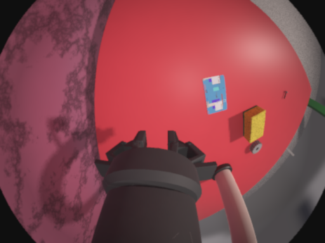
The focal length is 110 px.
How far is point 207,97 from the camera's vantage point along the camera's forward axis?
0.735 ft

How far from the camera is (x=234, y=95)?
22.0 centimetres

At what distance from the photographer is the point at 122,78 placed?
206mm

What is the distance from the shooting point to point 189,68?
0.646 ft

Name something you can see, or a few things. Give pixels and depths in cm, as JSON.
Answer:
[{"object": "card", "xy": [215, 94], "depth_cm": 21.9}, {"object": "gear", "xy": [254, 145], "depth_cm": 27.8}, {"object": "sponge", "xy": [253, 123], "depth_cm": 21.0}]

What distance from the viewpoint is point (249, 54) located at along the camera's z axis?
16.8cm

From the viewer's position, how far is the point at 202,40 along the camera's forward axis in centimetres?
16.7

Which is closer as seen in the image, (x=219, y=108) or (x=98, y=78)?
(x=98, y=78)

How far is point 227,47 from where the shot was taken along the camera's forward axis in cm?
16.8

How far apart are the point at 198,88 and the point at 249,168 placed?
48.3cm

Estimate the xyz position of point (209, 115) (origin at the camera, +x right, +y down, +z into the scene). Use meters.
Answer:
(0.112, -0.014, 0.245)

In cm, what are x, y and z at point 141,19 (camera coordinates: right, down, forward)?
(-4.2, -20.4, 14.6)

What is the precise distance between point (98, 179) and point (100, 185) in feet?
0.230

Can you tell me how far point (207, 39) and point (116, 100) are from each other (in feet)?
0.782

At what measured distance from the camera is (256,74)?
189 millimetres

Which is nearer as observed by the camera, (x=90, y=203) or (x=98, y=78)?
(x=98, y=78)

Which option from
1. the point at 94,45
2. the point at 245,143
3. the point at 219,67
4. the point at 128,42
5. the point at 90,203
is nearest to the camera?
the point at 128,42

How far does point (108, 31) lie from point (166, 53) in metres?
0.138
